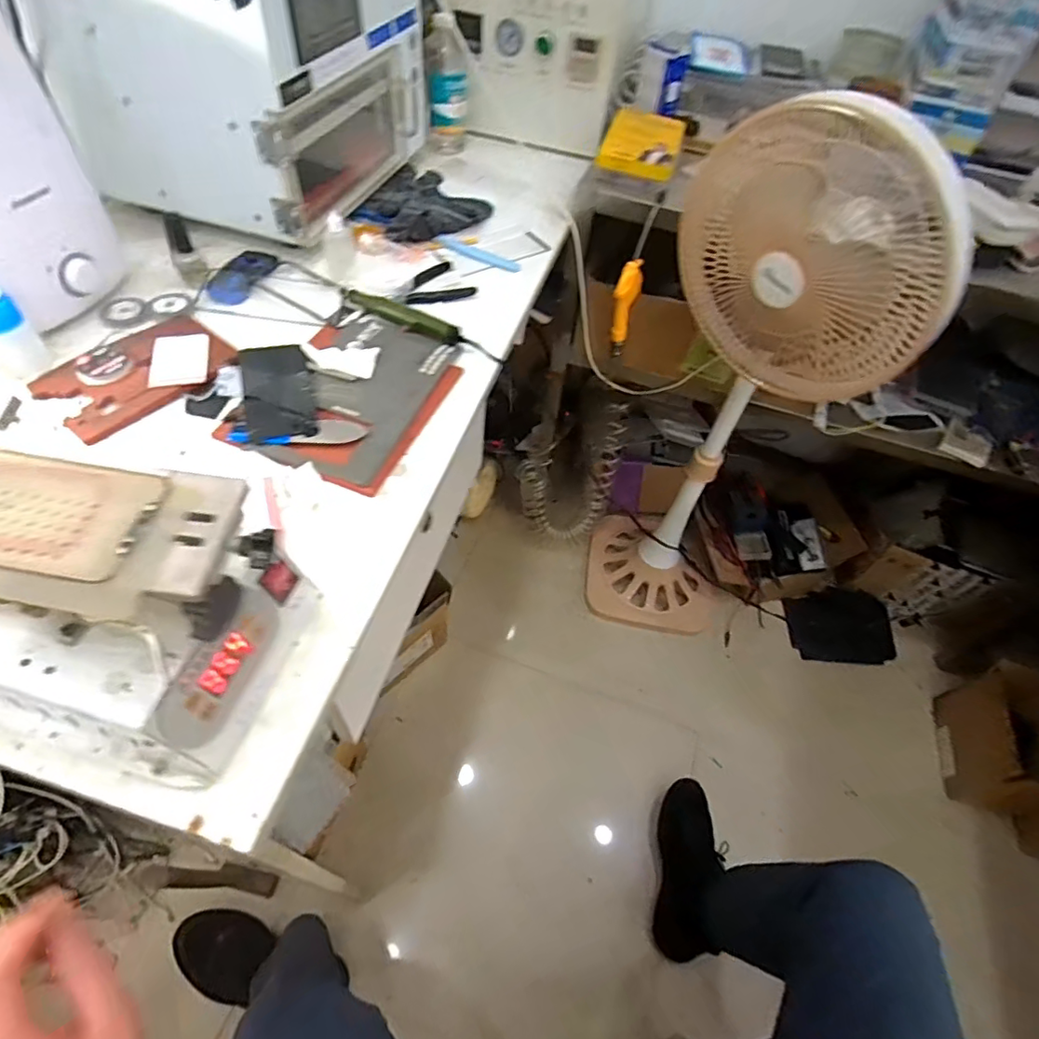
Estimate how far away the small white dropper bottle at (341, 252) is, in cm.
65.9
